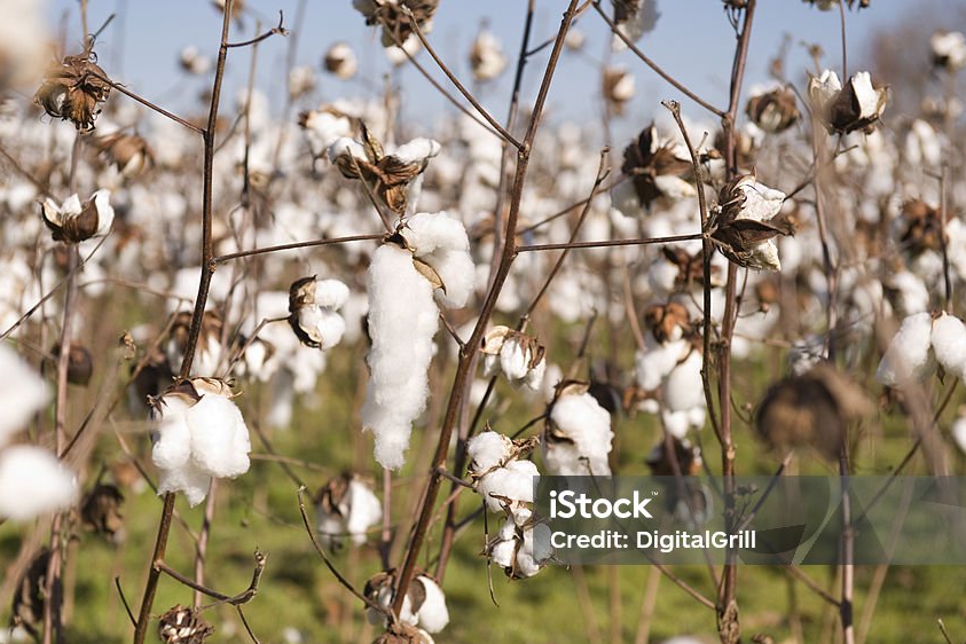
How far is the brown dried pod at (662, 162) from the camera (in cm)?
191.1
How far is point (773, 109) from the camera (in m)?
2.016
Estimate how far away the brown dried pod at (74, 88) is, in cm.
174.2
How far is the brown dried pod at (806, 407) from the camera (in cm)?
154.4
